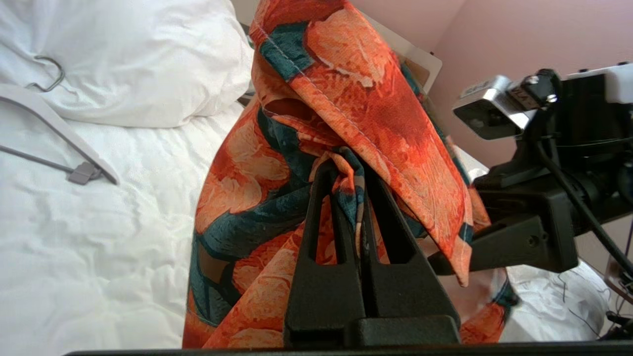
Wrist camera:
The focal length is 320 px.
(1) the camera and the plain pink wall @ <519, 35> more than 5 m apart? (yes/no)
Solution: no
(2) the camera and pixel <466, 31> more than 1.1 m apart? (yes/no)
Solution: yes
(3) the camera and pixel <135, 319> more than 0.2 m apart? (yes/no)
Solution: yes
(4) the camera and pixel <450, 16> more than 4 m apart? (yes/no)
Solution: no
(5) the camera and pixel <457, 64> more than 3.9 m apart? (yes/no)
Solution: no
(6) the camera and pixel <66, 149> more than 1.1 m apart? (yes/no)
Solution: no
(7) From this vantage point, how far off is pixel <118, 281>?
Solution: ~0.49 m
